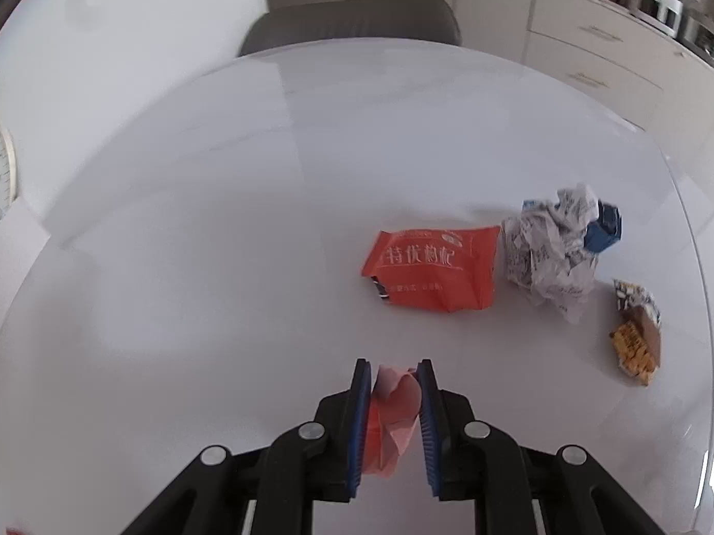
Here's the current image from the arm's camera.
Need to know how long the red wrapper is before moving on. 0.071 metres.
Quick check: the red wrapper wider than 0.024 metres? Yes.
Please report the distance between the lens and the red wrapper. 0.153 metres.
